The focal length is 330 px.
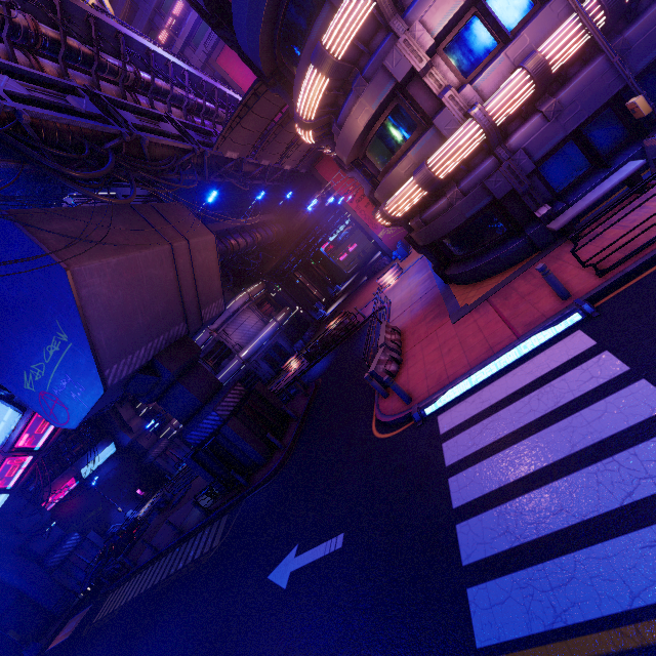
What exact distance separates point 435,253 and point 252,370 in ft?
87.6

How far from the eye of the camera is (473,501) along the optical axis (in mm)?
5938

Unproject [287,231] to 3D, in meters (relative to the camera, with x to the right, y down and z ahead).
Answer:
(-4.72, -11.29, 38.22)

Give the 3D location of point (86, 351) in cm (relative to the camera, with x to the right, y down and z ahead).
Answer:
(-912, 87, 1239)

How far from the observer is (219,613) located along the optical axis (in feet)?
31.0

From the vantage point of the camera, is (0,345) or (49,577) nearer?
(0,345)

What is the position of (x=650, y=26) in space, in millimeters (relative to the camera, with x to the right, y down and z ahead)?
(8362, -7830, 8508)

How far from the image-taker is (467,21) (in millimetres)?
9648

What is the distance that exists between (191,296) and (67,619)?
85.2ft

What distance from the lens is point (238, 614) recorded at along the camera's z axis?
28.7ft

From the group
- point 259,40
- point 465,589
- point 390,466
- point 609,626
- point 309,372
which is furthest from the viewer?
point 309,372

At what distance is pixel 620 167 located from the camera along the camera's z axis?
31.9 ft

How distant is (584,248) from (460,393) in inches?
209

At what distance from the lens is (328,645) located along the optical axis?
5.96m

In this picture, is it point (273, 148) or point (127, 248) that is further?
point (273, 148)

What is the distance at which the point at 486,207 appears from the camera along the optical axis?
1133 cm

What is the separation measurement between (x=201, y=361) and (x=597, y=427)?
37.6 m

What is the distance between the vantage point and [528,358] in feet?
25.3

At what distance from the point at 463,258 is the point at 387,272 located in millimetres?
13048

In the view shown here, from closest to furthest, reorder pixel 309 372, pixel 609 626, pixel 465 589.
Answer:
pixel 609 626 → pixel 465 589 → pixel 309 372

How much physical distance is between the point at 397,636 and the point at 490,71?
13499 mm

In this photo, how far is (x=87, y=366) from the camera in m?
12.7
